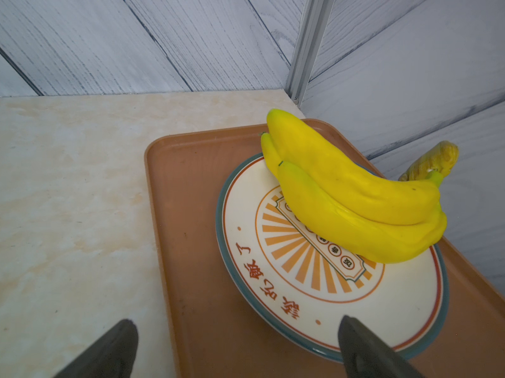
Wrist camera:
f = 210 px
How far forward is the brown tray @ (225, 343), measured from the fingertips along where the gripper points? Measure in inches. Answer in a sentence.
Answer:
To be level with the brown tray @ (225, 343), the gripper must still advance 1.0 inches.
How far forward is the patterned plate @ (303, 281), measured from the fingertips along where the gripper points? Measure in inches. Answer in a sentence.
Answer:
To be level with the patterned plate @ (303, 281), the gripper must still advance 2.3 inches.
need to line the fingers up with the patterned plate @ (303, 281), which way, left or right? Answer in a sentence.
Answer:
To grasp the patterned plate @ (303, 281), the jaws have to slide right.
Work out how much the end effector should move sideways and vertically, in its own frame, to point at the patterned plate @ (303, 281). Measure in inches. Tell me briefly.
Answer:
Shift 1.9 inches right and 1.6 inches down.
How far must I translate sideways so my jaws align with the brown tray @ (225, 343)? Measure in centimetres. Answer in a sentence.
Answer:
Measured left/right from the fingertips, the brown tray @ (225, 343) sits 1.1 centimetres left.
